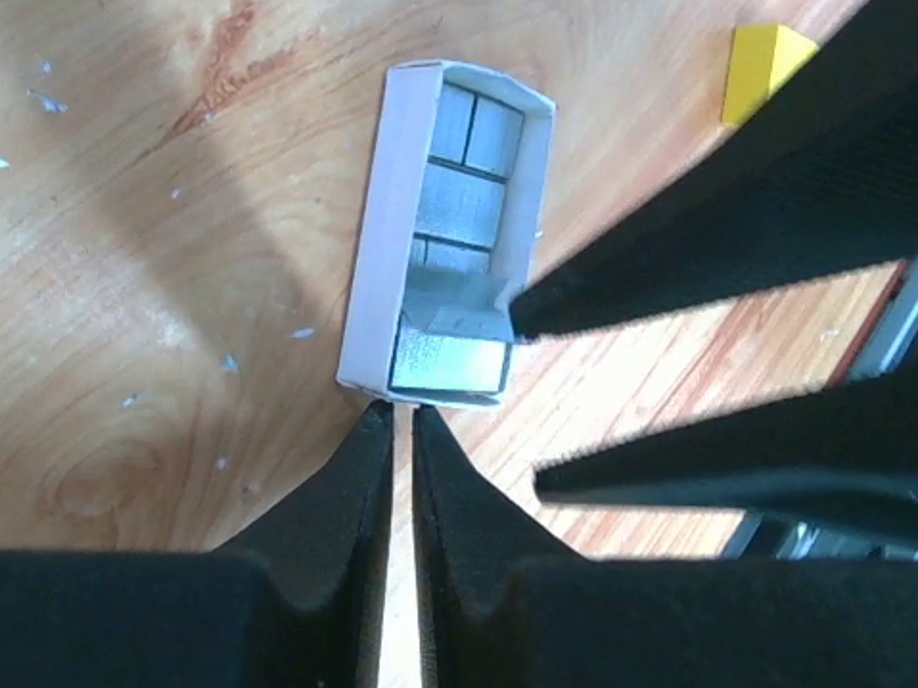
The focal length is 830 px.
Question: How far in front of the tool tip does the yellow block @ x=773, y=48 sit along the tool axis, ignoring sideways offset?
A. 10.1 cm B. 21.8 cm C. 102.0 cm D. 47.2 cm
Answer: A

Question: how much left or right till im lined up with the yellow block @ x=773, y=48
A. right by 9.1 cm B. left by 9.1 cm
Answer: A

